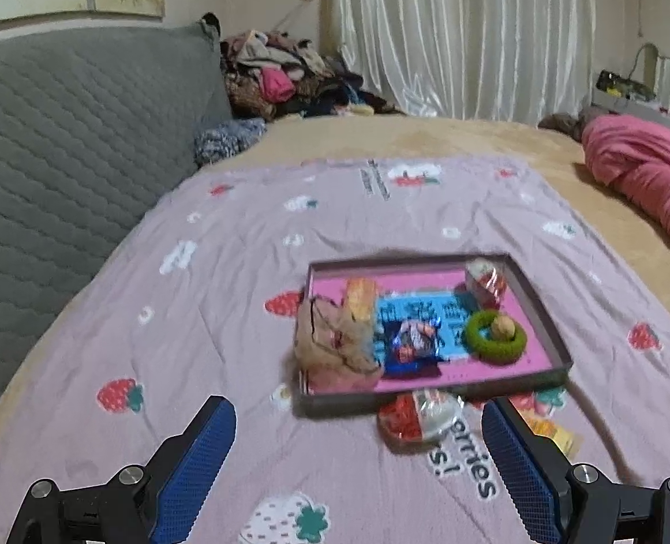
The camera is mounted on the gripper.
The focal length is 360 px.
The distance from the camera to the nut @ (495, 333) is 39.0 centimetres.
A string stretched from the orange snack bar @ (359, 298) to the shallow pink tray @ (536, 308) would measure 23.9 centimetres.
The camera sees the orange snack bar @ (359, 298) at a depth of 45.0 centimetres.
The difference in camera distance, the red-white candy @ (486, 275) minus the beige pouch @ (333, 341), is 6.8 centimetres.
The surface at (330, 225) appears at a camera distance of 64.5 centimetres.
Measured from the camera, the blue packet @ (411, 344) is 38.0 centimetres away.
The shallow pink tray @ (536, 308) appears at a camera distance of 41.9 centimetres.
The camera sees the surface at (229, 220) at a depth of 69.9 centimetres.
